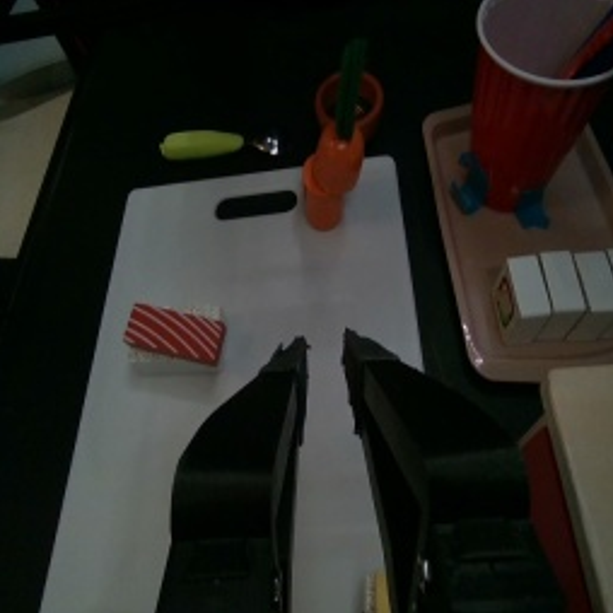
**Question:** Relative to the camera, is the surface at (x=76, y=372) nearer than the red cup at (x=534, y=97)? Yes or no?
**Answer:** No.

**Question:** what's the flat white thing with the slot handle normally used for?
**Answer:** it's normally used as a surface for cutting food on.

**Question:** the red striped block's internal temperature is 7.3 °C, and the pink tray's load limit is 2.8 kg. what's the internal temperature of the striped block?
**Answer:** 7.3 °C

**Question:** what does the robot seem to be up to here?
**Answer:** it seems to be reaching over a white board to pick up or arrange small objects.

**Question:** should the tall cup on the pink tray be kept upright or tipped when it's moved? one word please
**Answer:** upright

